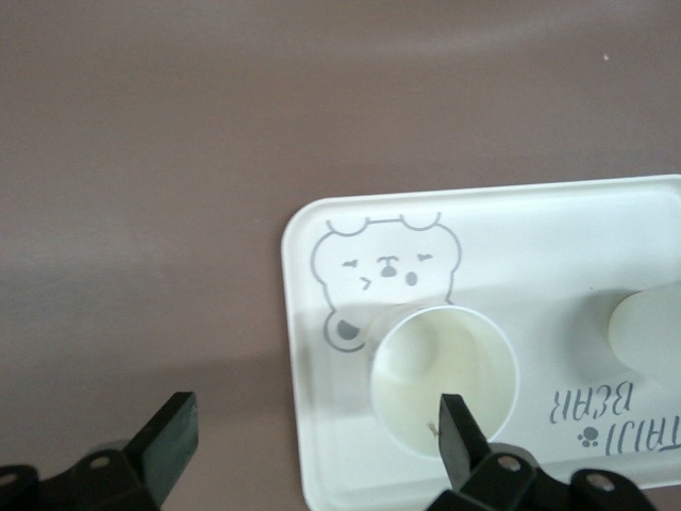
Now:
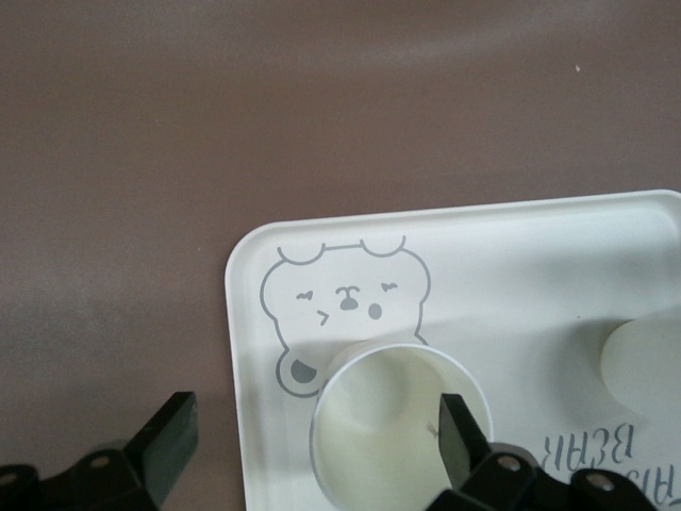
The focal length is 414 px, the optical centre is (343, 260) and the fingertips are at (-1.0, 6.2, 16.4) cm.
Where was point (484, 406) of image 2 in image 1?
[513, 361]
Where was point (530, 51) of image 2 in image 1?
[562, 41]
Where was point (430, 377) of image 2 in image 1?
[461, 336]
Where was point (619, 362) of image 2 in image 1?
[626, 328]
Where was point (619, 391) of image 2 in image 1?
[624, 353]
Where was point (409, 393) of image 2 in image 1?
[441, 349]
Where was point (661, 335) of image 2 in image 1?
[665, 306]
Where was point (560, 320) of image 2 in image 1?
[574, 290]
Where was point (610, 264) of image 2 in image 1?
[622, 242]
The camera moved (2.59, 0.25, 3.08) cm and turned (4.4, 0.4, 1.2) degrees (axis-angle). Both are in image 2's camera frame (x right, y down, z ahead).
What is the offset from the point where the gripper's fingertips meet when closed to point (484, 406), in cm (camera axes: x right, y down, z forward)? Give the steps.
Same point in image 1: (513, 361)
Lens distortion: small
Without the rotation = (513, 361) rotated by (-4.4, -0.4, -1.2) degrees = (516, 391)
Parallax in x = 516 - 484 = 32 px
Pixels from centre = 516 - 343 = 173 px
Depth = (focal length · move right - pixels from centre · move ahead) / parallax = (414 · 2.59 - 173 · 3.08) / 32 = (1072.26 - 532.84) / 32 = 539.42 / 32 = 16.9 cm
Right of the camera = (x - centre x) · depth / focal length = (484 - 343) · 16.9 / 414 = 5.8 cm
Down from the camera = (y - centre y) · depth / focal length = (406 - 260) · 16.9 / 414 = 6.0 cm
Offset = (right, down, depth) - fingertips = (5.8, 6.0, 16.9) - (-1.0, 6.2, 16.4) = (6.8, -0.2, 0.5) cm
Between the fingers? no
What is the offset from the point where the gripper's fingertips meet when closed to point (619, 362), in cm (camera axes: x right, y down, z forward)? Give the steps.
Same point in image 1: (626, 328)
Lens distortion: small
Without the rotation = (626, 328) rotated by (-4.4, -0.4, -1.2) degrees = (628, 355)
Parallax in x = 628 - 619 = 9 px, too small to triangulate
Depth by eye ≈ 24.7 cm
Right of the camera ≈ 16.7 cm
Down from the camera ≈ 6.2 cm
Offset = (right, down, depth) - fingertips = (16.7, 6.2, 24.7) - (-1.0, 6.2, 16.4) = (17.7, 0.0, 8.3) cm
Between the fingers? no
